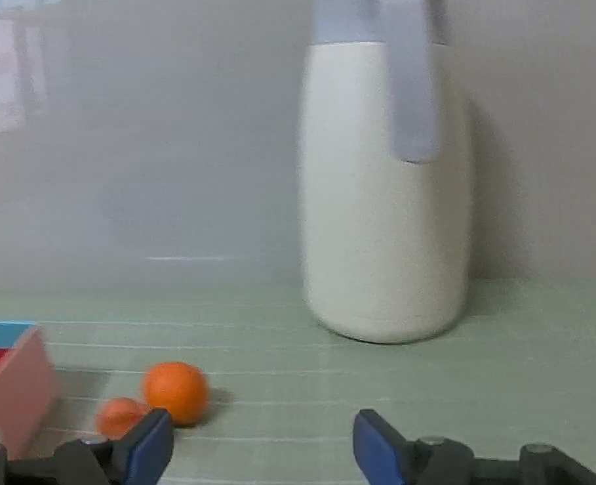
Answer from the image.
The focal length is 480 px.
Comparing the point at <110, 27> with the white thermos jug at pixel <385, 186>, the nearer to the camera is the white thermos jug at pixel <385, 186>.
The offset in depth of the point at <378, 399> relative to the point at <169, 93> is -142 millimetres.
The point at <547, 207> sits 435 millimetres from the camera.
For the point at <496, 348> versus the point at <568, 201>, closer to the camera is the point at <496, 348>.
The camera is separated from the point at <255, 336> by 367 millimetres.
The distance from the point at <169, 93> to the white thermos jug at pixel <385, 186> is 236 millimetres.
